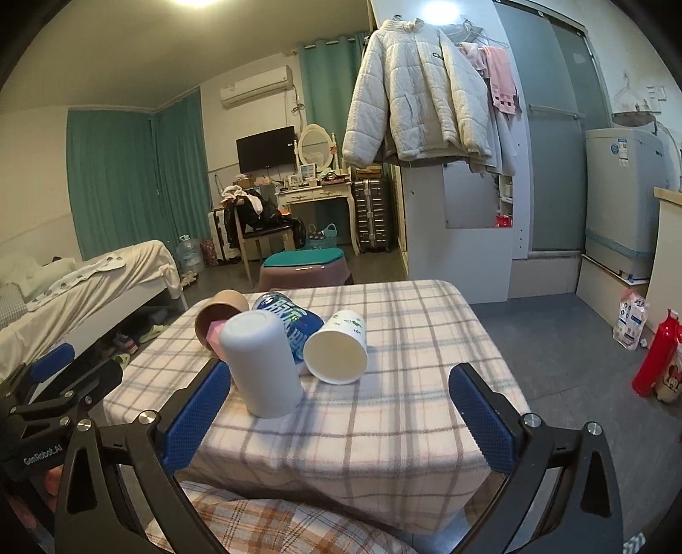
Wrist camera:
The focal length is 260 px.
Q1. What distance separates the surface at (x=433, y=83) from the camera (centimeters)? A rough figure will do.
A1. 83 cm.

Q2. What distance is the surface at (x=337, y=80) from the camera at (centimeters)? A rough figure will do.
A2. 224 cm.

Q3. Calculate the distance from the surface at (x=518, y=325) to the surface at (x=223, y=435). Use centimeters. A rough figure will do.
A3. 137 cm.

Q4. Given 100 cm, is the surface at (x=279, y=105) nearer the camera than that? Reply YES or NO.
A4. NO.

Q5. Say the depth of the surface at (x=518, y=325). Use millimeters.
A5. 1126 mm.

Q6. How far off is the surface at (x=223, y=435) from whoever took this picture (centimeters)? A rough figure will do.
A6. 23 cm.

